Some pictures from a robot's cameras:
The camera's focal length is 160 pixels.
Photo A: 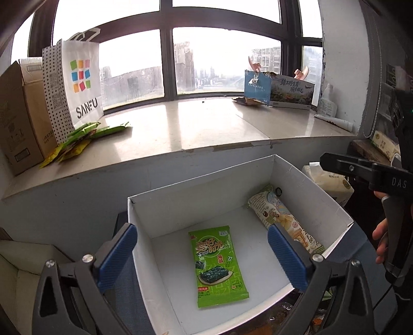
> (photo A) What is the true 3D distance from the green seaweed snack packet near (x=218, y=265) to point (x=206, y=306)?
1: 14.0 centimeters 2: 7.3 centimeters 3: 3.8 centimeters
2
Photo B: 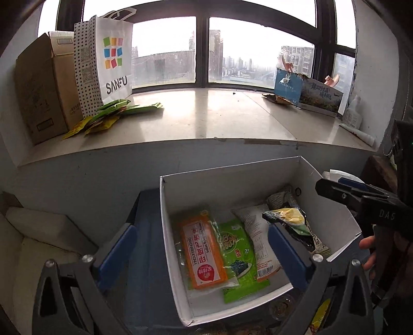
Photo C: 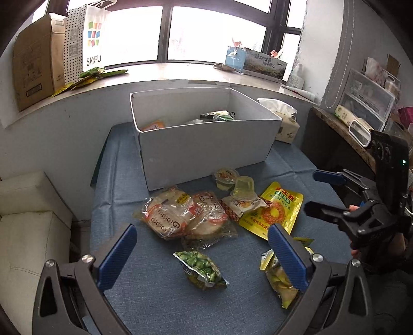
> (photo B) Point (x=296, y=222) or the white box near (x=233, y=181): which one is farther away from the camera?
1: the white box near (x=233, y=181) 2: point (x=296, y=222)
1
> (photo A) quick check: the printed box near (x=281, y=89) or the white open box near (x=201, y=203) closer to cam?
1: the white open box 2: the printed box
1
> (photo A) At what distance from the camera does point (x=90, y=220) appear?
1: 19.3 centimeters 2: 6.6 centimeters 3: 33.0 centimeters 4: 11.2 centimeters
3
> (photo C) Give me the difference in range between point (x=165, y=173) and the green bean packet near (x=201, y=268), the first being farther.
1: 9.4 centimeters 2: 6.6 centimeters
1
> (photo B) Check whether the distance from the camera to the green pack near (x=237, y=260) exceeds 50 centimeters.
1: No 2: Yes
1
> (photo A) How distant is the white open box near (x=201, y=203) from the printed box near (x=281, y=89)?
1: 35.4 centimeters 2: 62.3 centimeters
2
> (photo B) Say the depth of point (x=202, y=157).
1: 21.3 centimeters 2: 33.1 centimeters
2
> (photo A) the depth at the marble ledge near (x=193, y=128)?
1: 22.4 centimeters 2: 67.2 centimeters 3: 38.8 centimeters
3
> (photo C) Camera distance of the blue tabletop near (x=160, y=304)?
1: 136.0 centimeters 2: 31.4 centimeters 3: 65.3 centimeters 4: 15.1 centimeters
4
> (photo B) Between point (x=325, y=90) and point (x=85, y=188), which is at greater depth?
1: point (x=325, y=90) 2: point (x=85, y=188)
1
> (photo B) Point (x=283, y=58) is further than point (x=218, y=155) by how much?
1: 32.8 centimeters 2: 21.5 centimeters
2
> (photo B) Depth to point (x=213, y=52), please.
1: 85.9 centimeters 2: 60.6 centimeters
2
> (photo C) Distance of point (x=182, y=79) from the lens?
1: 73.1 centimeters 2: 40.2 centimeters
2
